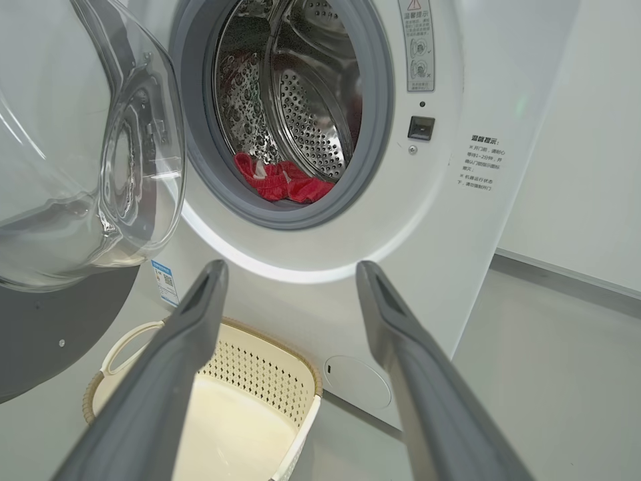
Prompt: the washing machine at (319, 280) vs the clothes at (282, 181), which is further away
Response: clothes

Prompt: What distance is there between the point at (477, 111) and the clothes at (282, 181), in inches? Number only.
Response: 12

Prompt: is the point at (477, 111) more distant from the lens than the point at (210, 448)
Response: no

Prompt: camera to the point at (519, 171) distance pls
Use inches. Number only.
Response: 12

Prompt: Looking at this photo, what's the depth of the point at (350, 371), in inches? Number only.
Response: 20

